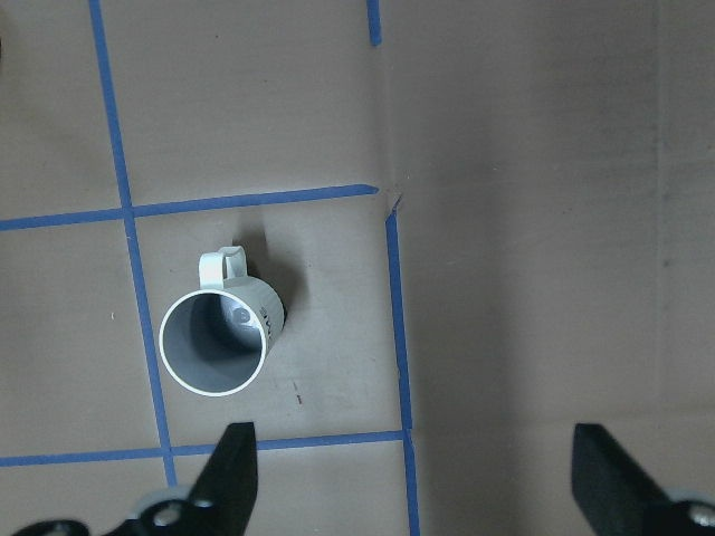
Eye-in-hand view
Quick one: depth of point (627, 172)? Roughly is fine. 46 cm.
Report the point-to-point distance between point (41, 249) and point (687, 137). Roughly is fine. 59 cm.
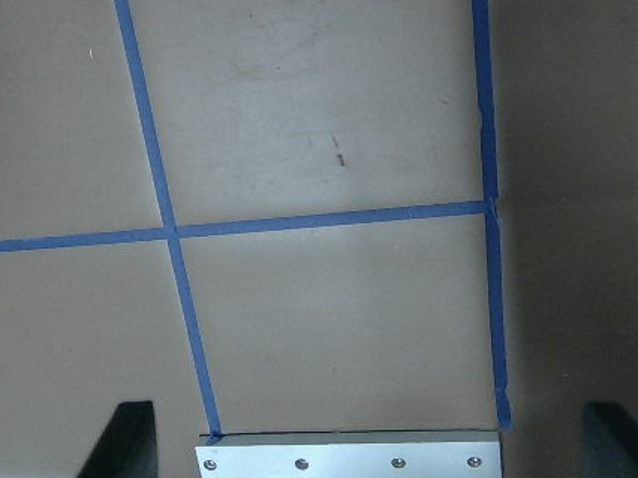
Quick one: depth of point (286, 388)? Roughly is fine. 58 cm.
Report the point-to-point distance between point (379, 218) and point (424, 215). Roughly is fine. 3 cm.
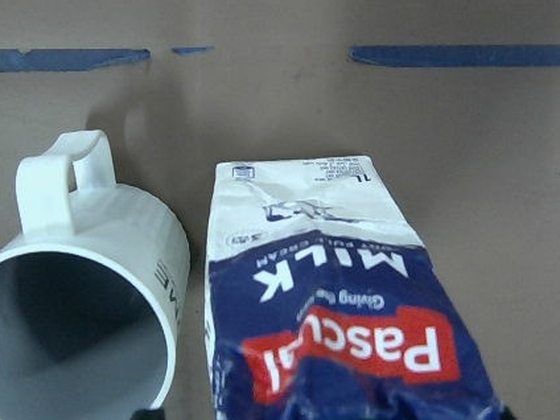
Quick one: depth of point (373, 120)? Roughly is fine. 30 cm.
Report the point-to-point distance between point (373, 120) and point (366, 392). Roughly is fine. 19 cm.
